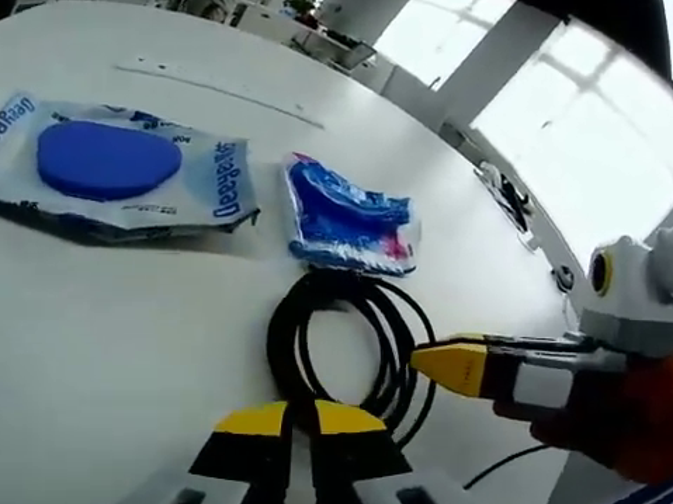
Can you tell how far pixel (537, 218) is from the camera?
184.1 centimeters
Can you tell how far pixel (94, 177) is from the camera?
12.3 centimeters
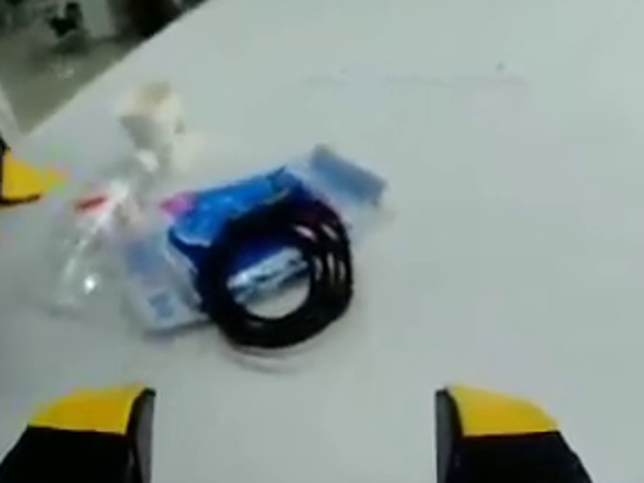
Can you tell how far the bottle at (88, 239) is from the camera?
35.4 centimeters
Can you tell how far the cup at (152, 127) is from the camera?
42.9 centimeters
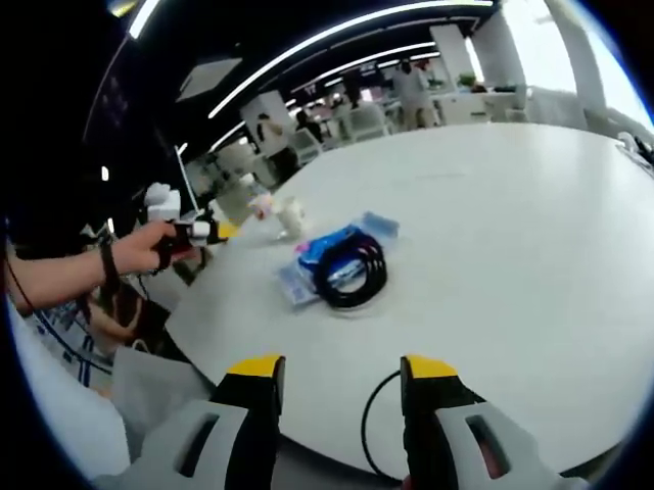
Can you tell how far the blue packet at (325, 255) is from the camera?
34.0 centimeters
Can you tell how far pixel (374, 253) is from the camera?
31.4 centimeters
